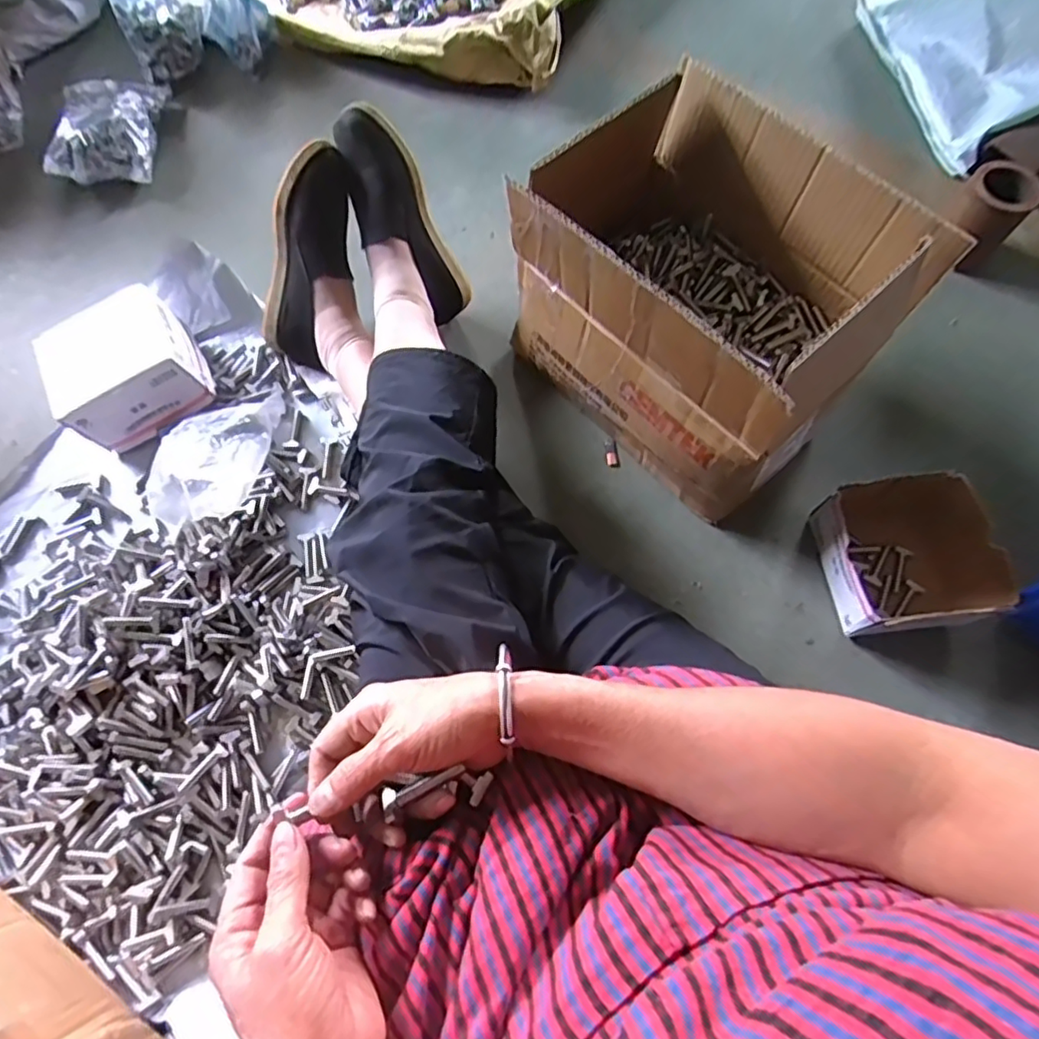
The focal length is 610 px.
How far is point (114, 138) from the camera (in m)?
0.88
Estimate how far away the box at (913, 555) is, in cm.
64.4
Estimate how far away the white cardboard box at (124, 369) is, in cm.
74.6
